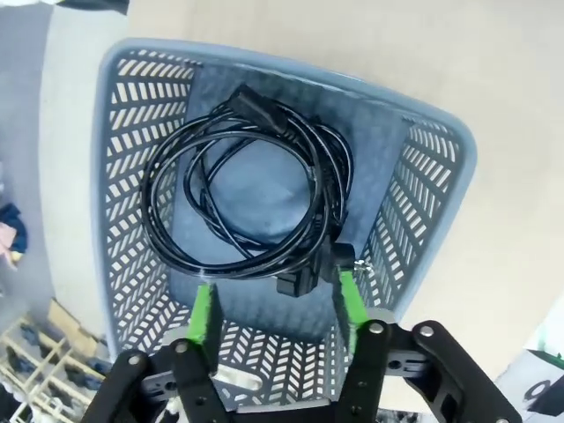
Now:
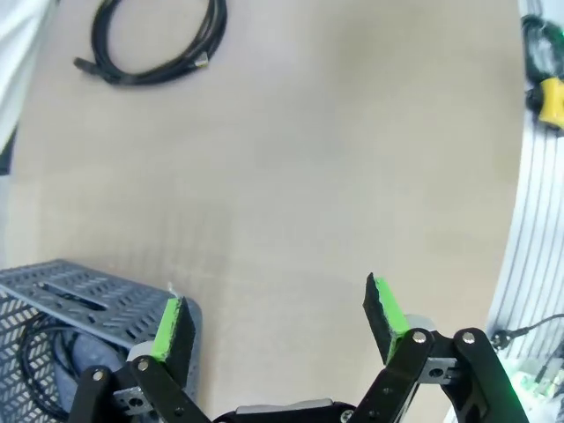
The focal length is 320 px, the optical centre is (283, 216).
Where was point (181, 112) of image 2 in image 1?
out of view
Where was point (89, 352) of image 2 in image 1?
[239, 180]
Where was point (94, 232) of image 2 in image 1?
[279, 27]
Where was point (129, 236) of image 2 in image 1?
[331, 34]
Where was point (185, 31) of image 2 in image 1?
out of view
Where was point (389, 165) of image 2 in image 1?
out of view
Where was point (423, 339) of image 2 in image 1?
on the gripper
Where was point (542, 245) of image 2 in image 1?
out of view
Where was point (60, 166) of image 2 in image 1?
out of view
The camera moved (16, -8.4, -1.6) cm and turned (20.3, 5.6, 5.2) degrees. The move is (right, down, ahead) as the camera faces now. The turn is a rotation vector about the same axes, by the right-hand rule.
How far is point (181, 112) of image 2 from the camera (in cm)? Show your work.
In image 1: out of view, so can't triangulate
Depth ≈ 28.8 cm
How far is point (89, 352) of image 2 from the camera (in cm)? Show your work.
In image 1: (239, 180)
Lens distortion: too large to triangulate
Depth ≈ 30.7 cm
